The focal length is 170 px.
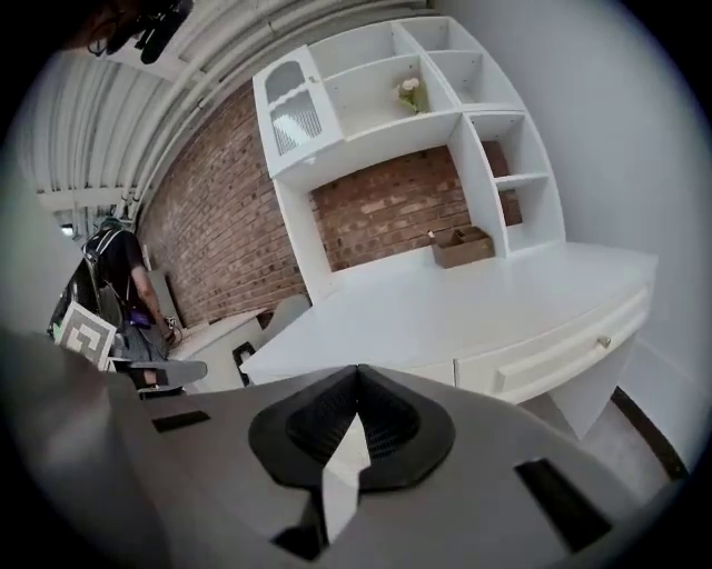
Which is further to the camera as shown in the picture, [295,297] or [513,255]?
[295,297]

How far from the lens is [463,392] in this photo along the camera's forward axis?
6.3 cm

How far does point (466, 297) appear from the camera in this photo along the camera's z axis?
311 mm

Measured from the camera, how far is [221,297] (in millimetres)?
1161

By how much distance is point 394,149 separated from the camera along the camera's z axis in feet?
1.865

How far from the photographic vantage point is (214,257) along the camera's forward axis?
3.554 feet

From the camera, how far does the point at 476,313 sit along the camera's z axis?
24.3 centimetres

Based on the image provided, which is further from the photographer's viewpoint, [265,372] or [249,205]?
[249,205]

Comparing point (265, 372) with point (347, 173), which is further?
point (347, 173)

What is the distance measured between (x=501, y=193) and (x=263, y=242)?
135.9 cm

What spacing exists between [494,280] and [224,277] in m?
1.565

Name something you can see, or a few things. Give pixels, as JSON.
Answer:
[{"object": "ceiling", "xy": [122, 122]}]

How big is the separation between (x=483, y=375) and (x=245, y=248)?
1.289 m

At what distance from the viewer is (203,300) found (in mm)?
1245

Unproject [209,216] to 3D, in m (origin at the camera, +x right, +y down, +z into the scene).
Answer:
(-1.155, -0.521, 1.004)

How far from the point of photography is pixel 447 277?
470 mm

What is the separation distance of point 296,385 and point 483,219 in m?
0.726

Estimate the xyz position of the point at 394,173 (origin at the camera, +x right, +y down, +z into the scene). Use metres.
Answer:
(0.176, -0.526, 0.715)
